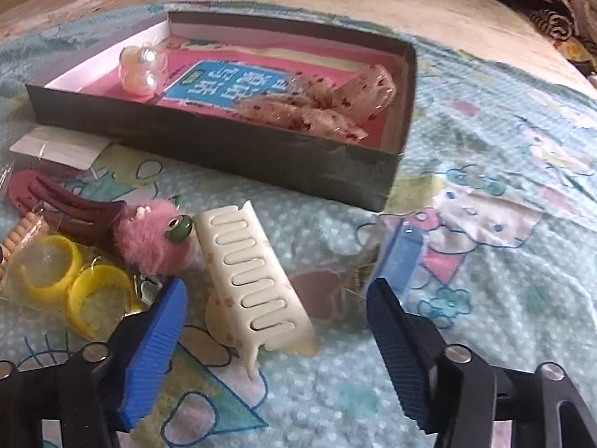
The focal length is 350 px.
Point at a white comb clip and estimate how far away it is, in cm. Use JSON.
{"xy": [259, 301], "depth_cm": 11.9}
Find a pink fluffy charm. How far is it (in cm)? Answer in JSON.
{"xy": [155, 237], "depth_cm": 14.3}
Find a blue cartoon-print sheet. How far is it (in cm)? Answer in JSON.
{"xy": [564, 248], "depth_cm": 15.7}
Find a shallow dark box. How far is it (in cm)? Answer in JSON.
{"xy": [328, 168], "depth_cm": 18.0}
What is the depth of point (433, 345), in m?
0.075
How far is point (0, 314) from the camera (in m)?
0.132
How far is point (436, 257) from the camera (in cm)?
16.5
